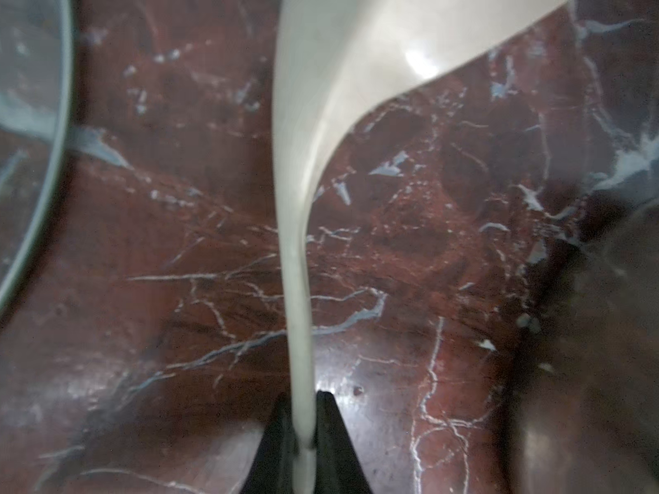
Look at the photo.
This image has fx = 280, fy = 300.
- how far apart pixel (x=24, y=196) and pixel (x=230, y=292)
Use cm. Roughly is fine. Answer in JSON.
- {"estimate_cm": 6}
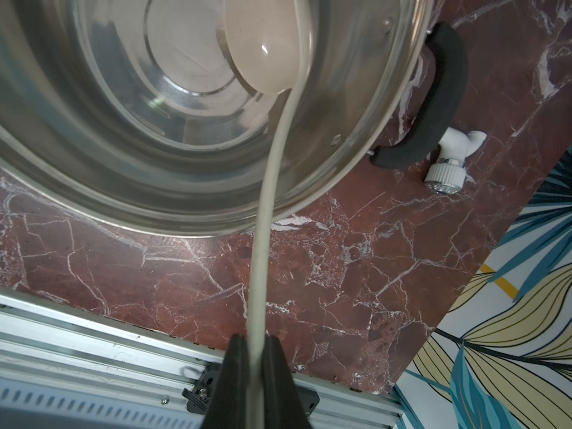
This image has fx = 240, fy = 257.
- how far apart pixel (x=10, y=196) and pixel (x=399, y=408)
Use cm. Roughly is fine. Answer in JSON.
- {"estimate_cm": 67}
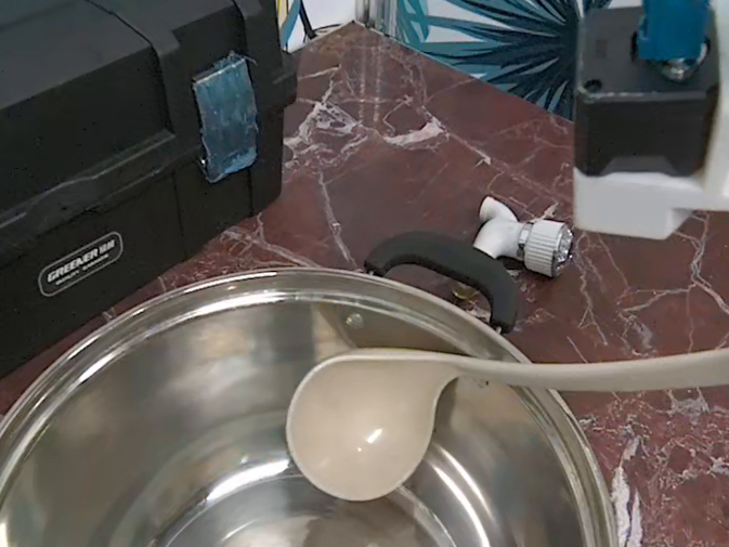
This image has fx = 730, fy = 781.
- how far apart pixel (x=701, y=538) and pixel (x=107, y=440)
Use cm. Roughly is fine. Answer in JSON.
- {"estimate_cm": 34}
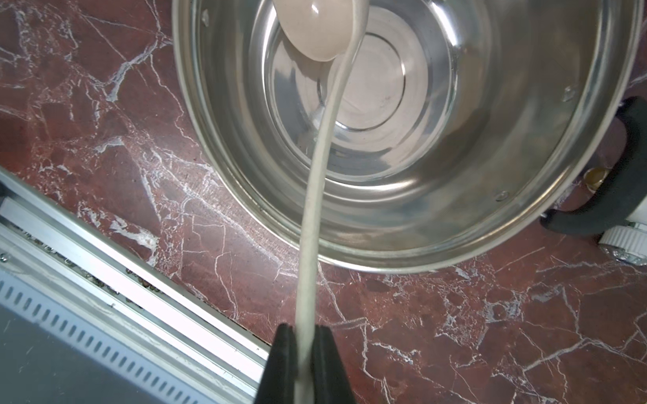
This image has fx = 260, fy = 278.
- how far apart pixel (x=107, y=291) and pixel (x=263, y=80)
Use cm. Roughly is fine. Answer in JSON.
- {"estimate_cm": 28}
